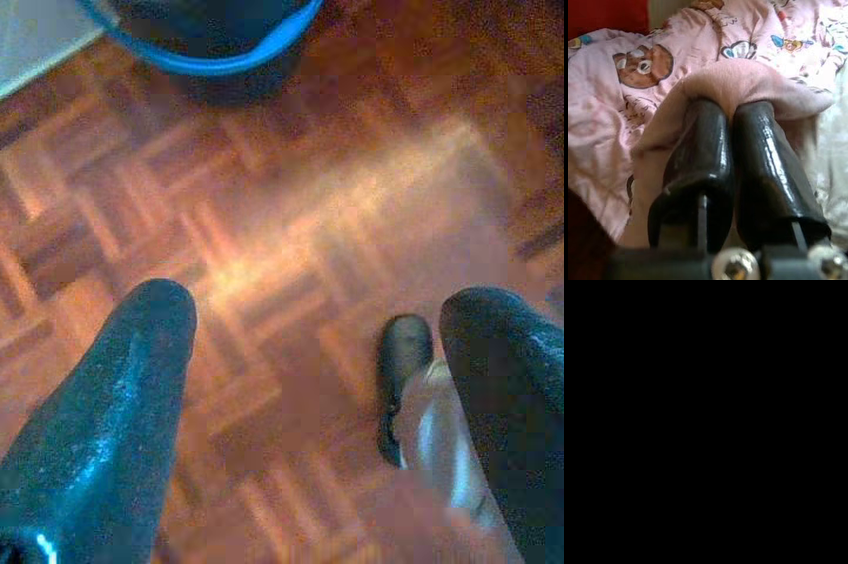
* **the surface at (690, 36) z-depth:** 803 mm
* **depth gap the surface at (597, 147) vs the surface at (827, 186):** 70 mm
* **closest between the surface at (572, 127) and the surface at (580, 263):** The surface at (572, 127)
